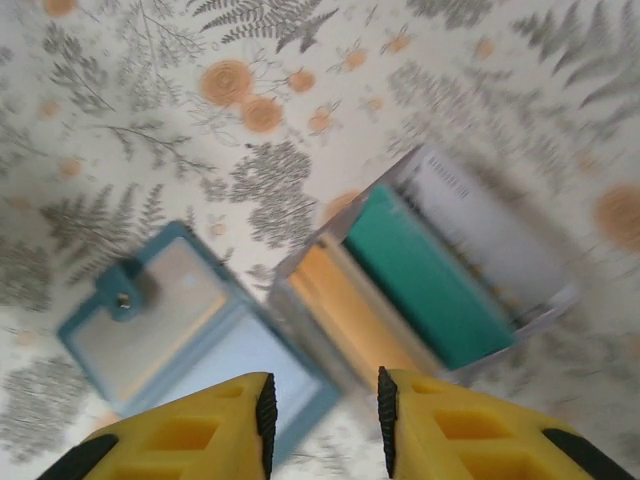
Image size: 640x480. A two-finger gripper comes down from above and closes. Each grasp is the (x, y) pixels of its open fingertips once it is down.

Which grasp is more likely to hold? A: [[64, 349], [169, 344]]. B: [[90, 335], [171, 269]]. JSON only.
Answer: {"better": "B", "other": "misses"}

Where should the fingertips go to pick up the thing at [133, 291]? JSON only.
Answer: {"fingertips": [[99, 319], [153, 272]]}

